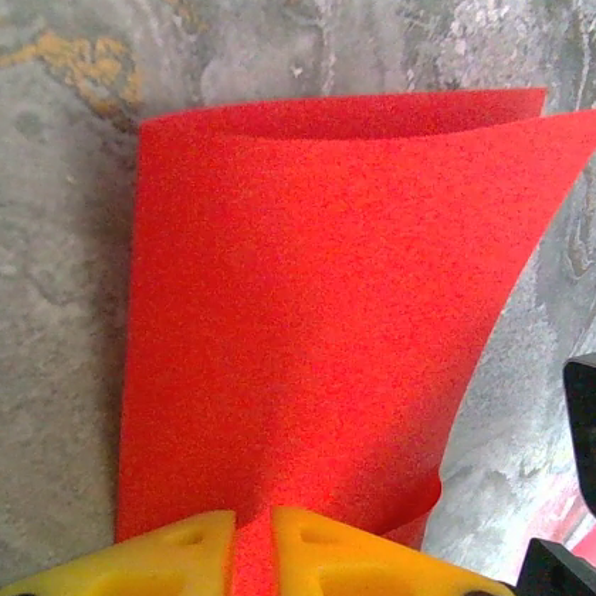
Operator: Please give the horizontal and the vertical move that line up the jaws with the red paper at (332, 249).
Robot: 11mm to the right; 49mm up
